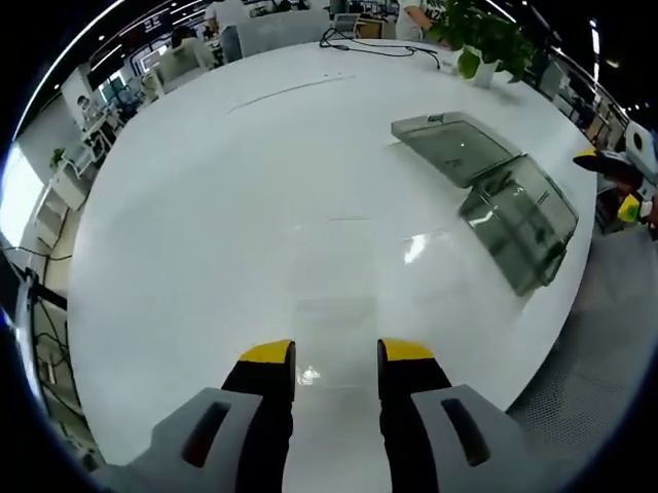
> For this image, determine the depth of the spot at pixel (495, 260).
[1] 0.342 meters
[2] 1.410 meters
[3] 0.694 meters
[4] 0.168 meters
4
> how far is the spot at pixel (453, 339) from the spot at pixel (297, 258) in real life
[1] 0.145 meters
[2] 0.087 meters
1
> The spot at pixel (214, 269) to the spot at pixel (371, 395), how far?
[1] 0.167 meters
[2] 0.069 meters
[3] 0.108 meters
1
